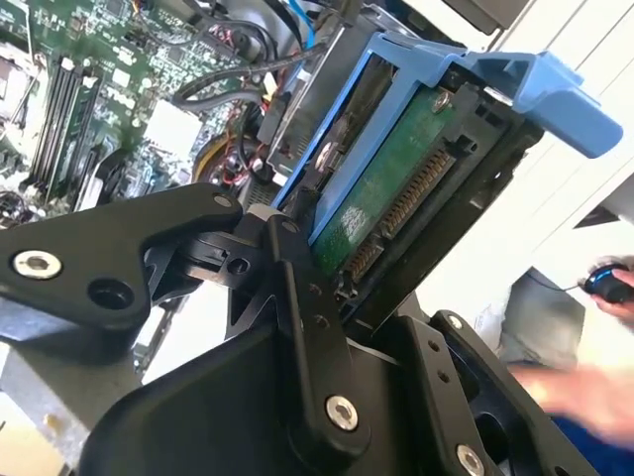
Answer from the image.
[INFO] the spot at (540, 436) z distance from camera: 0.088 m
[INFO] the spot at (420, 26) z distance from camera: 0.221 m
[INFO] the spot at (505, 75) z distance from camera: 0.086 m
[INFO] the spot at (423, 306) z distance from camera: 0.521 m
